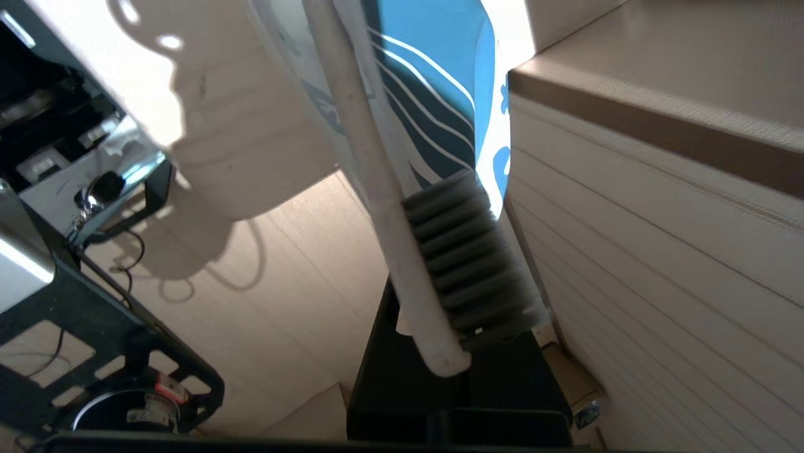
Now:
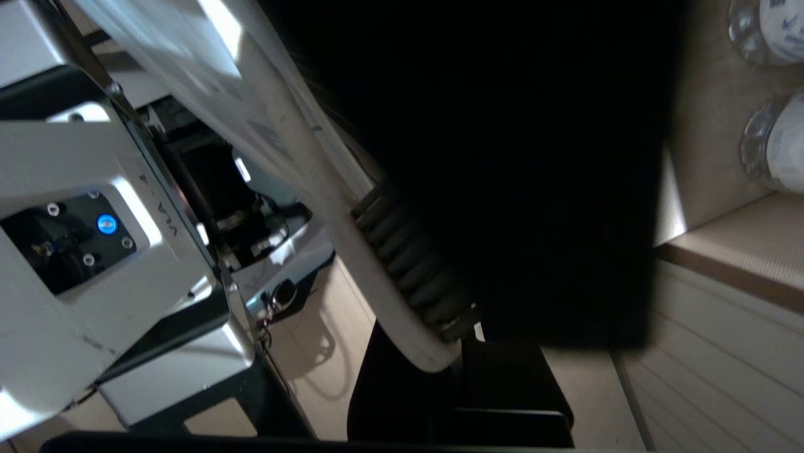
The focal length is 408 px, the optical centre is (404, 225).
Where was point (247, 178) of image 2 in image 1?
[30, 43]
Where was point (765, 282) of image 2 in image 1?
[604, 104]
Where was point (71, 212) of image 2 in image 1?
out of view
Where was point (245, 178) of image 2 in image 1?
[26, 42]
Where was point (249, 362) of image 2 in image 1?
[49, 277]
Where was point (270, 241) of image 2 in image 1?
[103, 128]
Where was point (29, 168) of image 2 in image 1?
out of view
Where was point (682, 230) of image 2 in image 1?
[532, 53]
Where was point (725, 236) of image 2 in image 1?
[574, 56]
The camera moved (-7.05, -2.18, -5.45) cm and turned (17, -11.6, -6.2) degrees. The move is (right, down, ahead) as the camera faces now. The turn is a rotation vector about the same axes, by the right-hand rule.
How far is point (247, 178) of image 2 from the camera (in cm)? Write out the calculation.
Match in image 1: (30, 43)
Lens distortion: small
With the camera's turn undone = (30, 43) rotated by (-17, 11.6, 6.2) degrees = (193, 162)
Disparity in x = 193 − 247 = -54 px
Pixels from centre = 193 − 404 = -211 px
Depth = (focal length × move right − pixels from centre × move ahead) ÷ disparity = (408 × (-7.05) − (-211) × (-5.45)) ÷ (-54) = (-2876.4 − 1149.95) ÷ (-54) = -4026.35 ÷ (-54) = 74.6 cm
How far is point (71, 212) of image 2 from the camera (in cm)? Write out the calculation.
Match in image 1: out of view, so can't triangulate
Depth ≈ 37.8 cm
